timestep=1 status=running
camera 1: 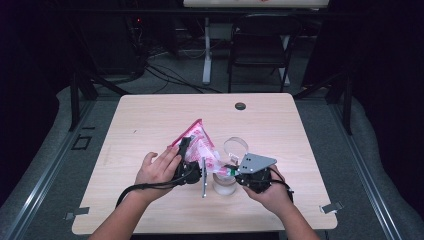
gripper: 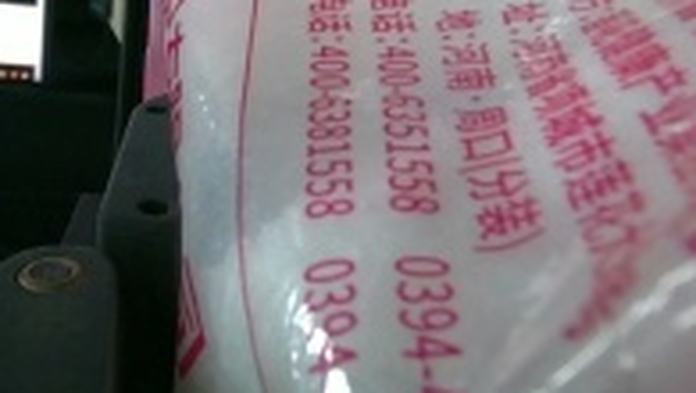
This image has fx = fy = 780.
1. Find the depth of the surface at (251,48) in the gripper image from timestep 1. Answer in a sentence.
The estimated depth of the surface at (251,48) in the gripper image from timestep 1 from the camera is 3.9 in.
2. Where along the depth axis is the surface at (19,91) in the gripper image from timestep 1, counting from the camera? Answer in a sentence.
The camera's distance to the surface at (19,91) in the gripper image from timestep 1 comes out to 70.9 in.
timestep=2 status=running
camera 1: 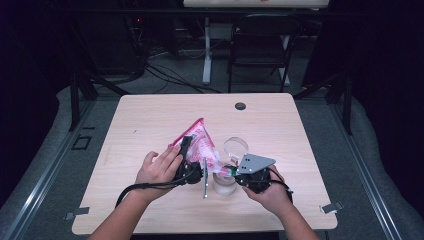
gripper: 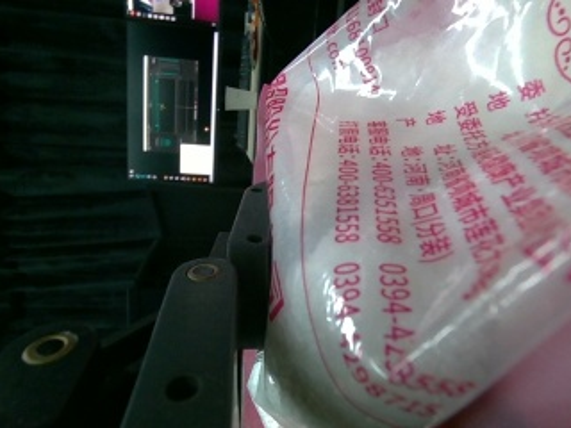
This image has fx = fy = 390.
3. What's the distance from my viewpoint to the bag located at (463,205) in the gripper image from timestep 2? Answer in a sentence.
The z-distance from the camera to the bag located at (463,205) in the gripper image from timestep 2 is 3.1 in.
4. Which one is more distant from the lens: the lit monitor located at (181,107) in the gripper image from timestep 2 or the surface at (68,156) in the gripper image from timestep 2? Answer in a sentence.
Measured from the camera, the farther of the lit monitor located at (181,107) in the gripper image from timestep 2 and the surface at (68,156) in the gripper image from timestep 2 is the surface at (68,156) in the gripper image from timestep 2.
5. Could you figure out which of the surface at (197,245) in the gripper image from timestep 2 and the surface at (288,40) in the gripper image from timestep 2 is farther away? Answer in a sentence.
When the surface at (197,245) in the gripper image from timestep 2 and the surface at (288,40) in the gripper image from timestep 2 are compared by camera distance, the farther is the surface at (197,245) in the gripper image from timestep 2.
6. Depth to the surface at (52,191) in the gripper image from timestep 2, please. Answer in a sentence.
The camera sees the surface at (52,191) in the gripper image from timestep 2 at a depth of 85.2 in.
